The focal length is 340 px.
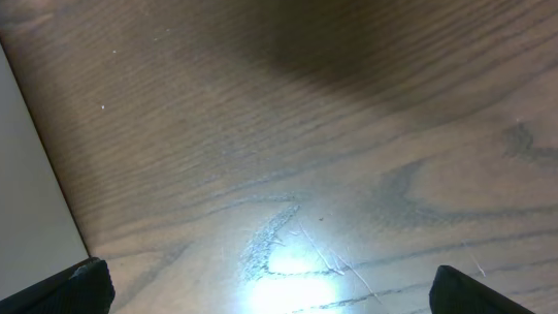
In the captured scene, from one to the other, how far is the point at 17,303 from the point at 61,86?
0.675 feet

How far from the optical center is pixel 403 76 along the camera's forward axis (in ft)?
0.648

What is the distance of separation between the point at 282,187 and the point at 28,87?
0.645 feet

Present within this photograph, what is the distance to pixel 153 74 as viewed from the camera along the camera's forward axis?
0.220 metres

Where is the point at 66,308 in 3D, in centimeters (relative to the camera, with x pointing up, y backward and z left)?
(-3.5, -7.4, 4.9)

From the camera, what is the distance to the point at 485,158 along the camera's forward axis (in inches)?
7.69

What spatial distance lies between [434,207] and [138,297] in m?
0.213

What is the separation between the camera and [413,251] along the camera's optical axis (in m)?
0.206

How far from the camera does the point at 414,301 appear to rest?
0.209 m

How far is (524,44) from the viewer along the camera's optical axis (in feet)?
0.613

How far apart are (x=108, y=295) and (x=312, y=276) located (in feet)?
0.480

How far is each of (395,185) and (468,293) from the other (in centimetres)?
12.9

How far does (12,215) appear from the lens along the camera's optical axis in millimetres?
194

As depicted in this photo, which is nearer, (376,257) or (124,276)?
(376,257)

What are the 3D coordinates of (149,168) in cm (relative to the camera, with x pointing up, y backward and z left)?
(-0.8, -22.7, 8.9)

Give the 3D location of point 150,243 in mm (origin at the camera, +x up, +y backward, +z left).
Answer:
(-61, -232, 92)

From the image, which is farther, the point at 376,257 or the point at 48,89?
the point at 48,89

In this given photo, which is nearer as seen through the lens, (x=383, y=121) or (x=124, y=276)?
(x=383, y=121)

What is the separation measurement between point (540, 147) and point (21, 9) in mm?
343

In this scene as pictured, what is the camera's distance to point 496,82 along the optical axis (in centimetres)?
19.1

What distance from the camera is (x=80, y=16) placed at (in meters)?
0.223
